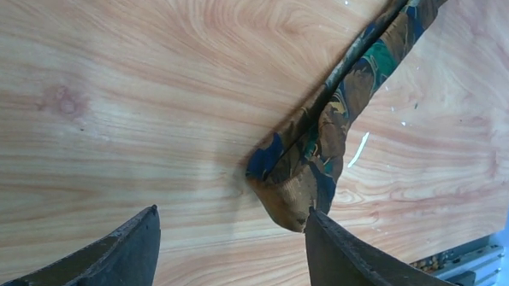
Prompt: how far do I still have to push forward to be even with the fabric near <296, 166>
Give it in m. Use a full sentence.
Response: Along where the gripper points, the separation between its tips and the fabric near <296, 166> is 0.039m.

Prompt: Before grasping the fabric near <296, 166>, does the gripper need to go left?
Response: no

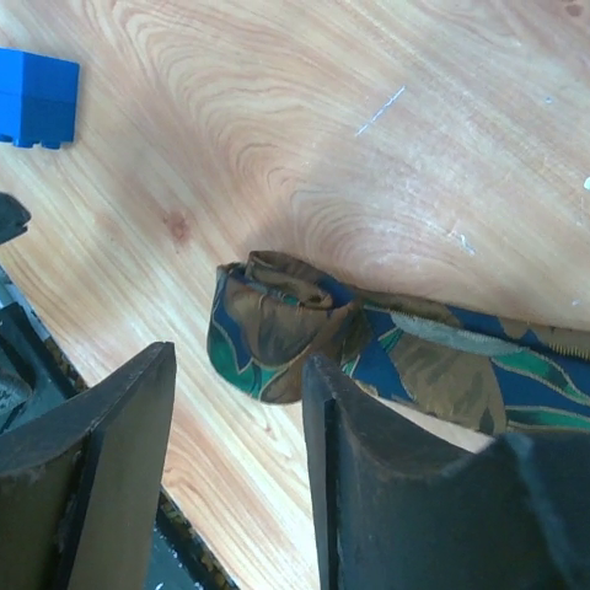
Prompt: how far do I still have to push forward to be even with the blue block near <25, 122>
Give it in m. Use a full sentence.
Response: Along where the gripper points, the separation between its tips and the blue block near <25, 122> is 0.135m.

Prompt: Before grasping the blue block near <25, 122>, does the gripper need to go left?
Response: yes

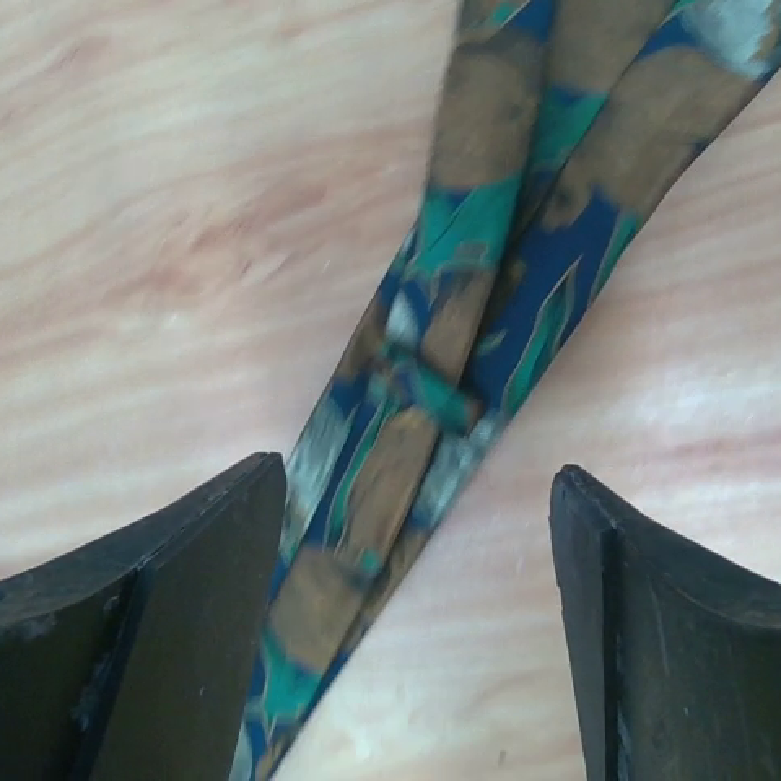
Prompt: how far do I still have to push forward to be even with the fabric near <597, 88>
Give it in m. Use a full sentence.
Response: Along where the gripper points, the separation between its tips and the fabric near <597, 88> is 0.127m.

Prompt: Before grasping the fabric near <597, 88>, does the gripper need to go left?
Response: no

